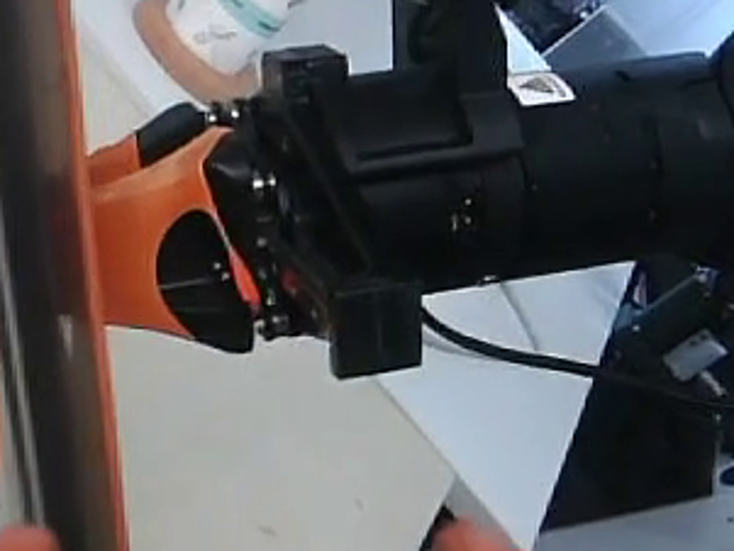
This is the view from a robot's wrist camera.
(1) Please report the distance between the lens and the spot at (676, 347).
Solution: 165.0 cm
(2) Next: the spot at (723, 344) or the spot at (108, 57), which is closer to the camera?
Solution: the spot at (108, 57)
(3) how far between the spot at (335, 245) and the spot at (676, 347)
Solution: 139.7 cm
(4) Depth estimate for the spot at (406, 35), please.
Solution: 32.4 cm
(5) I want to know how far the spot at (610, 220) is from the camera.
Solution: 34.0 cm
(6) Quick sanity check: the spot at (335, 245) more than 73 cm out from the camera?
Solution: no
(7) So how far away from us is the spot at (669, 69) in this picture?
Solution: 35.0 cm
